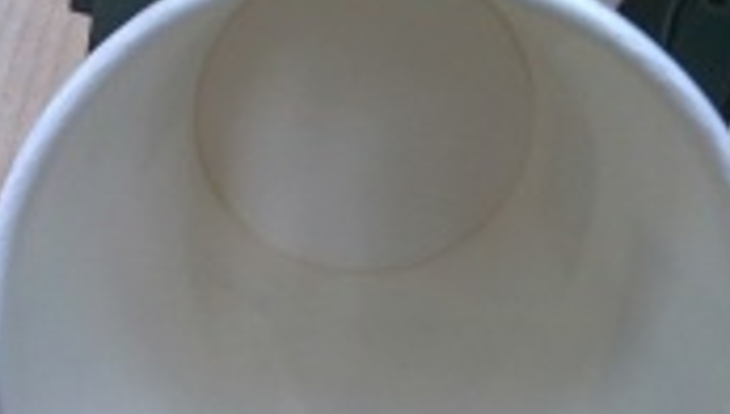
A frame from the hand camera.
Input: What's the distance between the cup seen at (377, 318) and the spot at pixel (689, 57) in centimeters?
Output: 6.6
Input: Where along the depth axis is the spot at pixel (689, 57), counting from the camera in centimeters?
Output: 9.3
Input: What is the true 3D distance from the spot at pixel (297, 285) to the spot at pixel (120, 293) in centimeters?
Output: 4.9
Input: At what distance from the camera does the cup seen at (377, 318) appear in centimeters?
Output: 14.4
Input: Estimate, in the real 3D scene, the distance from the spot at pixel (681, 394) to the spot at pixel (314, 23). Answer in centimeters.
Output: 7.1
Input: From where the camera sits, does the spot at pixel (419, 272) lie nearer than the spot at pixel (314, 23)?
Output: No.
Input: Could you check if the spot at pixel (120, 293) is closer to the camera than 20 cm?
Output: Yes.
